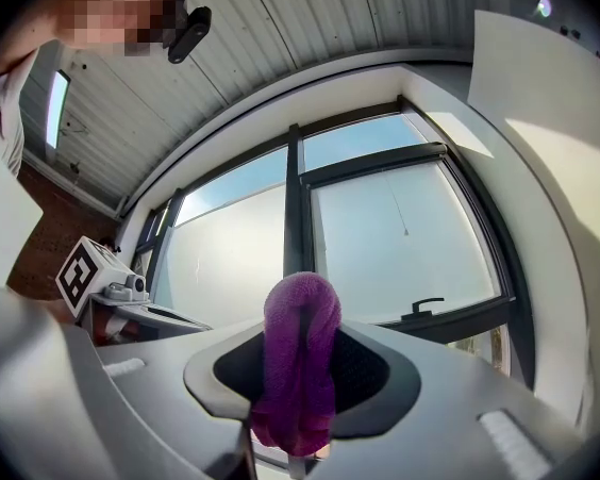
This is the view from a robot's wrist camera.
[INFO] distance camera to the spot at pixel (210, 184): 1.56 m
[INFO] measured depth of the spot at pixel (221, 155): 1.43 m
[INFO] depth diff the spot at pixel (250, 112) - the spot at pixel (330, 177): 0.28 m
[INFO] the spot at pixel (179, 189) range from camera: 1.73 m
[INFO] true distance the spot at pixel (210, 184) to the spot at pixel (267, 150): 0.75 m
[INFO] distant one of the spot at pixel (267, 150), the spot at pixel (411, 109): The spot at pixel (267, 150)
